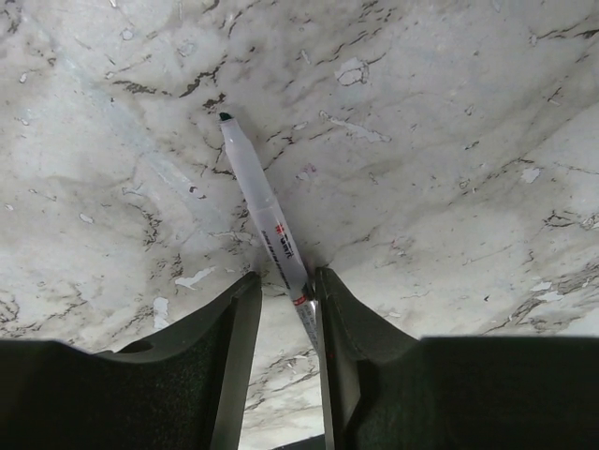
Straight-line distance, the lone pen at (264, 220) to the point at (261, 362)? Answer: 3.9 in
Straight-line distance, the point at (462, 117) to the point at (469, 217)? Answer: 1.6 in
Straight-line distance, the point at (408, 360) to the point at (264, 55)? Answer: 3.4 in
Straight-line distance, the point at (362, 91) to the point at (291, 342)? Answer: 4.9 in
The lone pen at (264, 220) and the point at (291, 342): which is further from the camera? Answer: the point at (291, 342)
The point at (261, 362) vs the point at (264, 55): how much deeper into the scene is the first? Answer: 3.8 in
